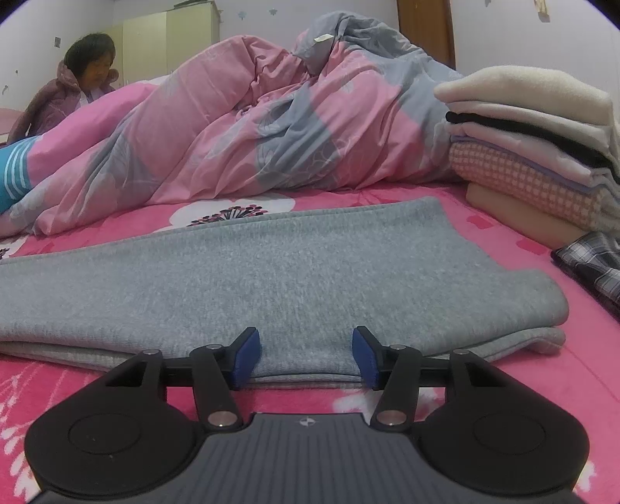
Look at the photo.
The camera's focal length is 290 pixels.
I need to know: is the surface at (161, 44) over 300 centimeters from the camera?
no
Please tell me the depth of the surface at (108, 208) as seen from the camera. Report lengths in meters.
~0.433 meters
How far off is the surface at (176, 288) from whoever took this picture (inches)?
~8.7 inches
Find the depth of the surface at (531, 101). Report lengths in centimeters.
~23.3 centimeters
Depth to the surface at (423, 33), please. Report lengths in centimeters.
~158.4 centimeters
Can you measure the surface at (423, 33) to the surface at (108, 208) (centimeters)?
~242.5 centimeters
